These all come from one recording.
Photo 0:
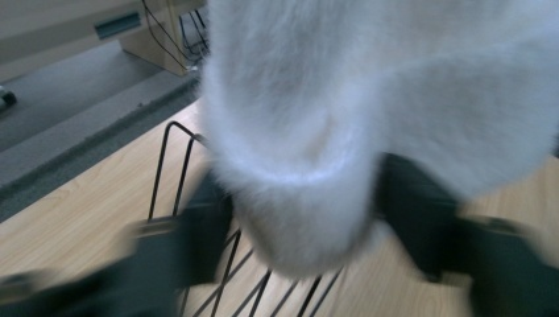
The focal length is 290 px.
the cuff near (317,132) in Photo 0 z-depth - 3.4 inches
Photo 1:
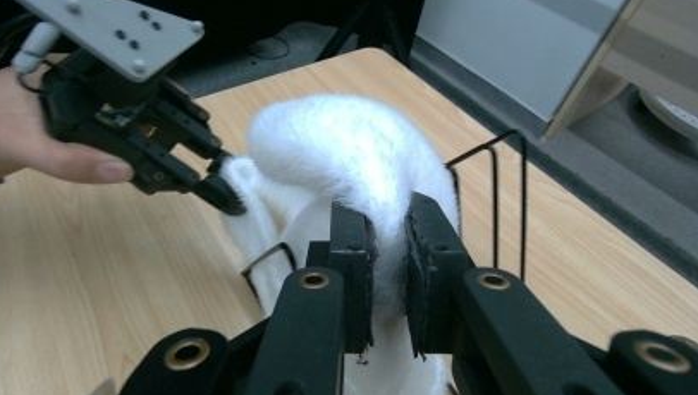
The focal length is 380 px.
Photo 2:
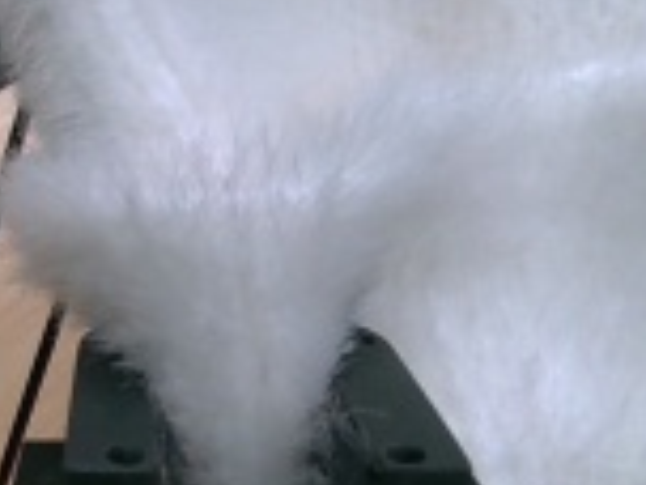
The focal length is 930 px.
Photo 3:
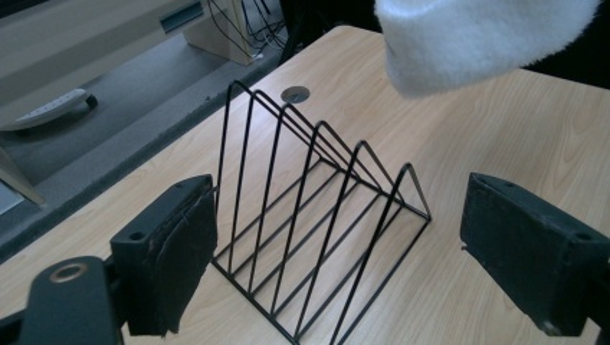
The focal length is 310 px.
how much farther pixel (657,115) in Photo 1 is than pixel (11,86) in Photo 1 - 50.3 inches
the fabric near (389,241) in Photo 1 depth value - 3.7 inches
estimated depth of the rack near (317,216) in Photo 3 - 14.4 inches
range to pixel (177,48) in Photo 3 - 77.0 inches
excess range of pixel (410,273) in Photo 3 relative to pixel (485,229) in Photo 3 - 8.9 inches
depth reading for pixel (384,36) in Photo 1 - 59.3 inches
